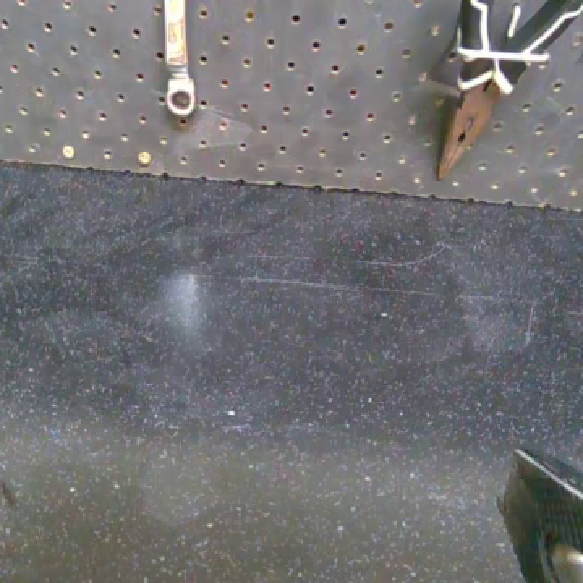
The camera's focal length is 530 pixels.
The pegboard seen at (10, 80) lies ahead of the gripper tips, along the gripper axis, by 27.5 cm.
Measured from the fingertips, the wrench is 27.3 cm away.
In the left-right direction, the pegboard is displaced from the claw by 16.2 cm to the left.
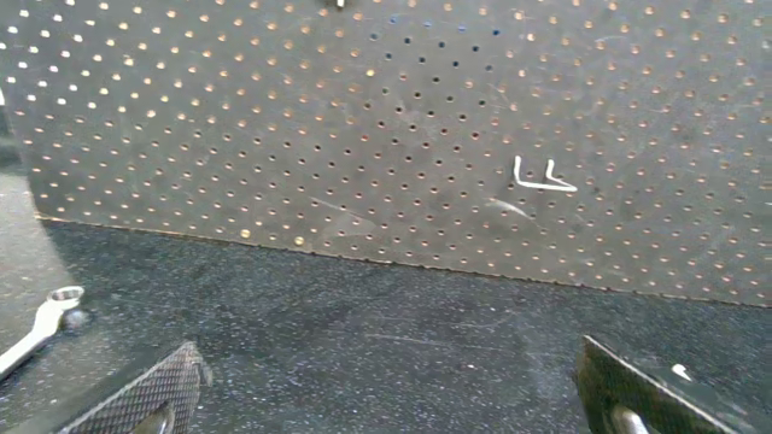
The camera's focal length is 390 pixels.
The pegboard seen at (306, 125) lies ahead of the gripper tips, along the gripper axis, by 25.2 cm.
Measured from the fingertips, the wrench is 31.7 cm away.
In the left-right direction, the pegboard is displaced from the claw by 7.6 cm to the left.
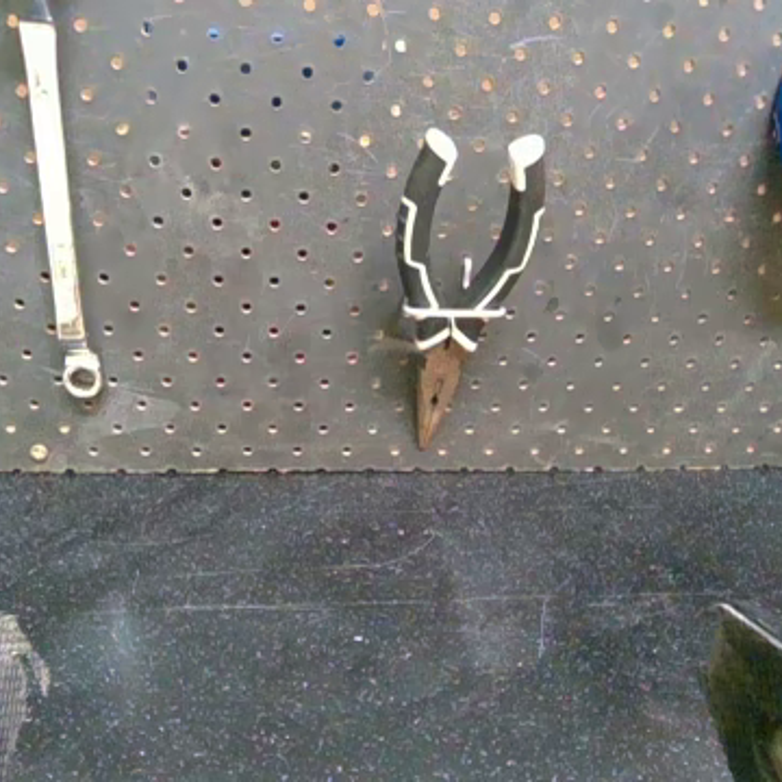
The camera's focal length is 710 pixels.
The pegboard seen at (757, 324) lies ahead of the gripper tips, along the gripper axis, by 29.1 cm.
Measured from the fingertips, the wrench is 27.4 cm away.
In the left-right direction, the pegboard is displaced from the claw by 19.9 cm to the right.
